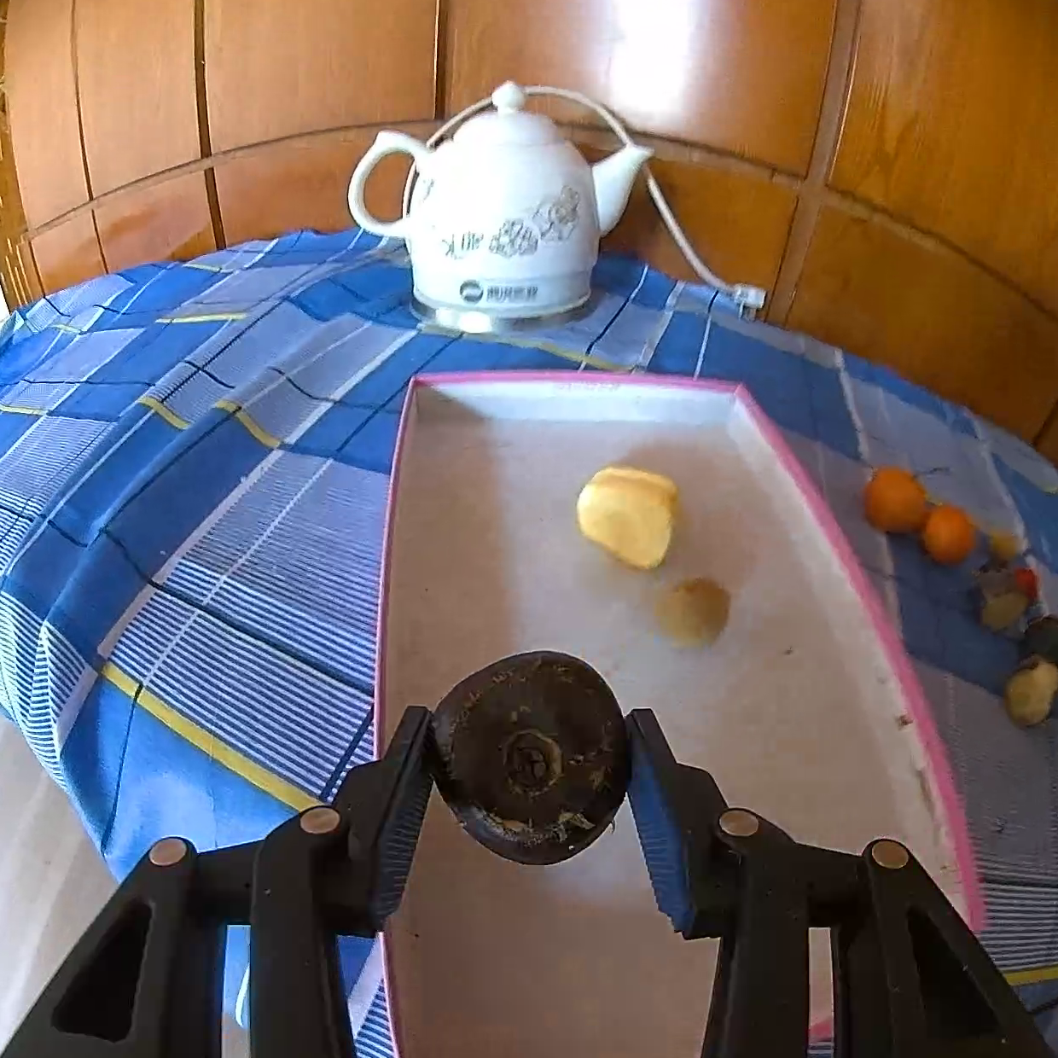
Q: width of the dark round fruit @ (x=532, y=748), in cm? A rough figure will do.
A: 4 centimeters
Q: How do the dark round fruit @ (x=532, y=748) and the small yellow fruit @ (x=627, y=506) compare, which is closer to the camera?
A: the dark round fruit
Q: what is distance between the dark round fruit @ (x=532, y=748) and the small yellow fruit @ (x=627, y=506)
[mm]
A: 133 millimeters
